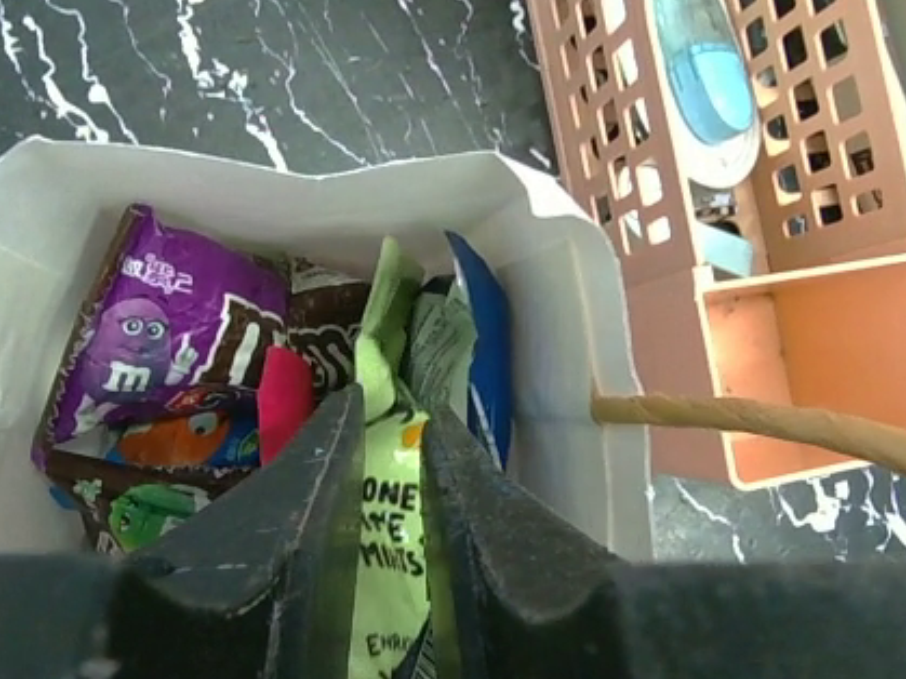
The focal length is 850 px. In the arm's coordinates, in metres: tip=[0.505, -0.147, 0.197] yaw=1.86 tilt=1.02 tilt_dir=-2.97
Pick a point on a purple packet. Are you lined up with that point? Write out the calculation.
Purple packet: pixel (158, 329)
Spot straight below the gripper: (368, 419)
Gap right in the image: about -0.043 m
Gap up in the image: about 0.019 m
Image right, in the arm's axes = (cos(yaw), sin(yaw)) = (cos(1.86), sin(1.86)) = (-0.285, 0.958)
Image up, in the arm's axes = (-sin(yaw), cos(yaw)) = (-0.958, -0.285)
Move = gap right * image right + gap up * image up = -0.043 * (-0.285, 0.958) + 0.019 * (-0.958, -0.285) = (-0.006, -0.047) m
Goal = tip + move = (0.505, -0.147) + (-0.006, -0.047) = (0.499, -0.194) m
Length of the move = sqrt((-0.006)^2 + (-0.047)^2) = 0.047 m
Lined up (within 0.02 m)? 0.047 >= 0.02, so no
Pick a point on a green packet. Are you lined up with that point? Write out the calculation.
Green packet: pixel (390, 543)
Spot straight below the gripper: (368, 419)
Gap right in the image: about 0.005 m
Gap up in the image: about -0.025 m
Image right, in the arm's axes = (cos(yaw), sin(yaw)) = (cos(1.86), sin(1.86)) = (-0.285, 0.958)
Image up, in the arm's axes = (-sin(yaw), cos(yaw)) = (-0.958, -0.285)
Move = gap right * image right + gap up * image up = 0.005 * (-0.285, 0.958) + (-0.025) * (-0.958, -0.285) = (0.023, 0.012) m
Goal = tip + move = (0.505, -0.147) + (0.023, 0.012) = (0.528, -0.135) m
Length of the move = sqrt(0.023^2 + 0.012^2) = 0.026 m
Lined up (within 0.02 m)? 0.026 >= 0.02, so no
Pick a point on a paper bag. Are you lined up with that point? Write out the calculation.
Paper bag: pixel (7, 249)
Spot straight below the gripper: (368, 419)
Gap right in the image: about -0.063 m
Gap up in the image: about 0.026 m
Image right, in the arm's axes = (cos(yaw), sin(yaw)) = (cos(1.86), sin(1.86)) = (-0.285, 0.958)
Image up, in the arm's axes = (-sin(yaw), cos(yaw)) = (-0.958, -0.285)
Move = gap right * image right + gap up * image up = -0.063 * (-0.285, 0.958) + 0.026 * (-0.958, -0.285) = (-0.007, -0.068) m
Goal = tip + move = (0.505, -0.147) + (-0.007, -0.068) = (0.498, -0.215) m
Length of the move = sqrt((-0.007)^2 + (-0.068)^2) = 0.068 m
Lined up (within 0.02 m)? 0.068 >= 0.02, so no
